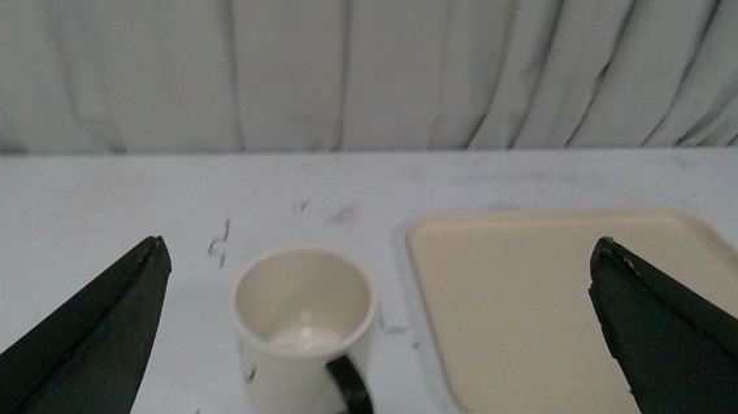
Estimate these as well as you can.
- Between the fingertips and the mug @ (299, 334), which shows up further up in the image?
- The fingertips
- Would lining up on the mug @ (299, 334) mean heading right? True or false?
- False
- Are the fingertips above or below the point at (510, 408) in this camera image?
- Above
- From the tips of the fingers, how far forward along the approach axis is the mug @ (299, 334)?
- 19.1 cm
